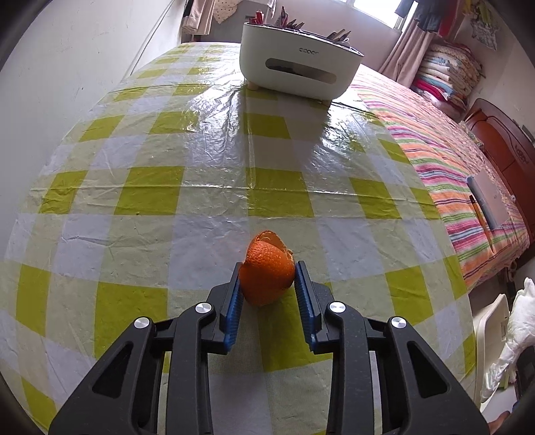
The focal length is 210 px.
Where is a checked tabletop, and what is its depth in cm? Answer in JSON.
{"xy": [207, 161], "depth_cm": 18.4}
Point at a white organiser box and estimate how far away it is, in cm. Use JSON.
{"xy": [297, 63], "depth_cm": 24.1}
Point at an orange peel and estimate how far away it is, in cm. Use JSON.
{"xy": [267, 274], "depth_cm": 10.1}
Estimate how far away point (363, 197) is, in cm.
20.2
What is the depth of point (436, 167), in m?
0.31
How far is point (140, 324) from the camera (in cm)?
6.2
